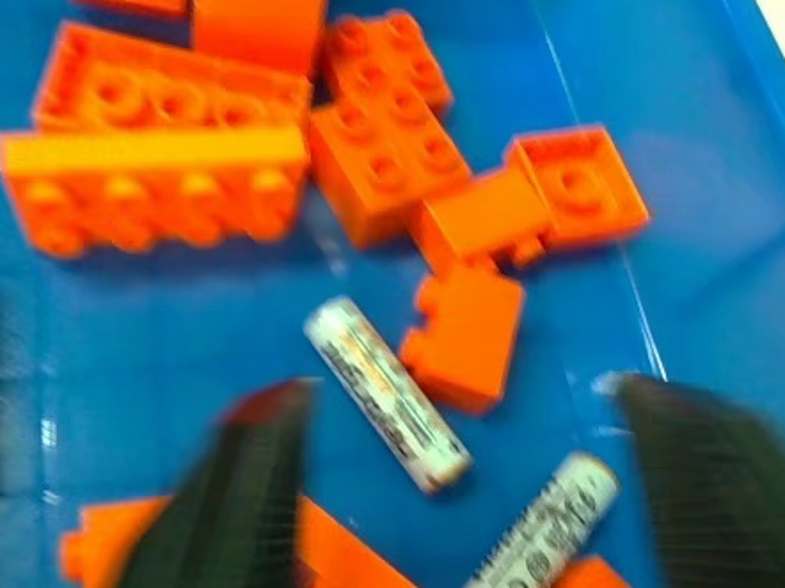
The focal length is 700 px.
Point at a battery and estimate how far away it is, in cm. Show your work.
Location: (396, 407)
Edge pixels: (322, 307), (452, 481)
Size in pixels = √((452 − 322)² + (481 − 307)²) = 217 px
Physical size ≈ 4.8 cm
Distance = focal length × physical size / size in pixels = 700 × 4.8 / 217 = 15.5 cm
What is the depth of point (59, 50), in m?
0.168
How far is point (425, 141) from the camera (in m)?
0.177
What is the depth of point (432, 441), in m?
0.153
